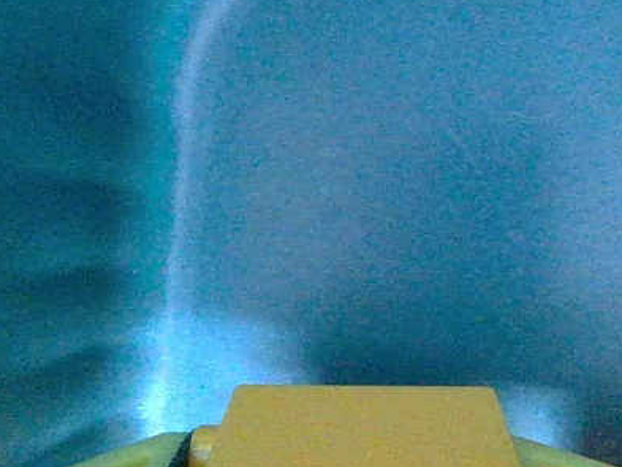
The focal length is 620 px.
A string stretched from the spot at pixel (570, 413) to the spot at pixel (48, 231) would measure 4 inches.
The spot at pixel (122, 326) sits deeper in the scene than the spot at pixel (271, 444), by 2 inches.
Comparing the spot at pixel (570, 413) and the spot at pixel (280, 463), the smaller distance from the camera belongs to the spot at pixel (280, 463).
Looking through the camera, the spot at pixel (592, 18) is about 4 inches away.
